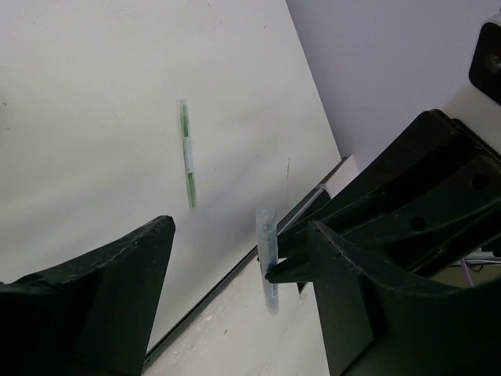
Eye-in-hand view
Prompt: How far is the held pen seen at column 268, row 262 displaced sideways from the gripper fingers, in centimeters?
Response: My estimate is 1.6 cm to the right.

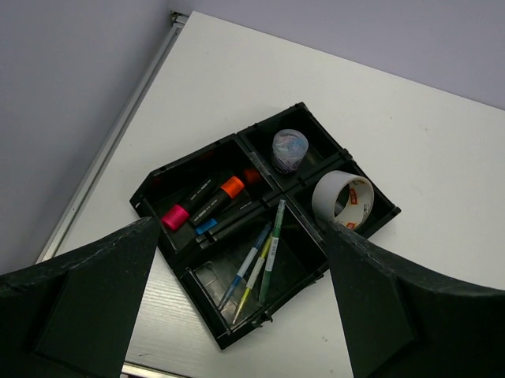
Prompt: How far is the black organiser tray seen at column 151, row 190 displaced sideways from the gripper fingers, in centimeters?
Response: My estimate is 13.9 cm to the left.

